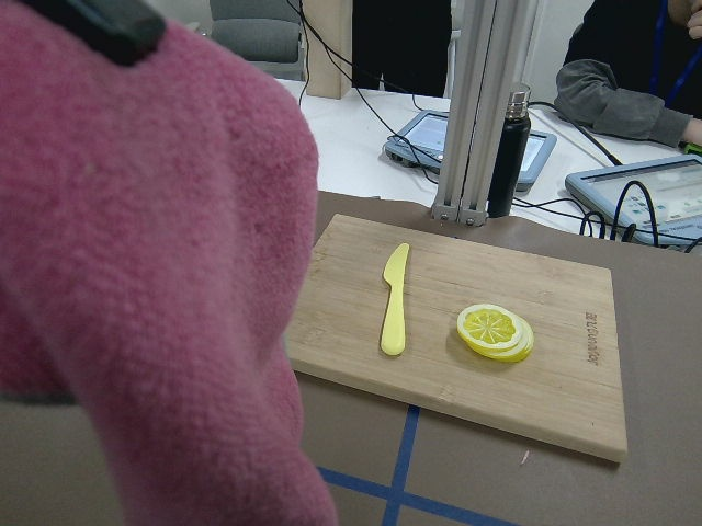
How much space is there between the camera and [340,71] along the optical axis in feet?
4.042

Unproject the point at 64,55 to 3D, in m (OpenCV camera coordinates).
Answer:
(-0.050, -0.036, 0.087)

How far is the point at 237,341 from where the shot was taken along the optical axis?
11.6 centimetres

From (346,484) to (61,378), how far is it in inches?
12.69

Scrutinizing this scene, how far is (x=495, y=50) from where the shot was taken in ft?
1.702

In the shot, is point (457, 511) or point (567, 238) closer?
point (457, 511)

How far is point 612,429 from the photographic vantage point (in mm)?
408

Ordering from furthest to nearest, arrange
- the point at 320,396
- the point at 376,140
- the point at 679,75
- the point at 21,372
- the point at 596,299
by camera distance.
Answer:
the point at 679,75 → the point at 376,140 → the point at 596,299 → the point at 320,396 → the point at 21,372

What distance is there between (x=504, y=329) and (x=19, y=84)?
439mm

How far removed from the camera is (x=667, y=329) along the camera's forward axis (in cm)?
51.5

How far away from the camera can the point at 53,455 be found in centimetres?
39.9

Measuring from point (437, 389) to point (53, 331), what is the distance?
14.84 inches

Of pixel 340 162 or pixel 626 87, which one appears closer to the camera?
pixel 340 162

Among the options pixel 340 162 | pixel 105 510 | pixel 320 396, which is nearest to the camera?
pixel 105 510

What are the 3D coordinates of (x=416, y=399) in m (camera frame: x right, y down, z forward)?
(0.055, 0.118, 0.433)

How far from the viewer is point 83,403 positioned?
0.104 m

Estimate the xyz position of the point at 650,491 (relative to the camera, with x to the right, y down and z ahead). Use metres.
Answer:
(0.227, 0.175, 0.383)

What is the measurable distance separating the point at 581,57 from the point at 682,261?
827 millimetres

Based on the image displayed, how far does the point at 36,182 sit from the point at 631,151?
1.185 meters

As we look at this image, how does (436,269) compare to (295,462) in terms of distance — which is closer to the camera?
(295,462)

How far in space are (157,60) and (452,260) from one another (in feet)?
1.641

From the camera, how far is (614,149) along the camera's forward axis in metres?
1.066

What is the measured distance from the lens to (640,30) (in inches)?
45.75
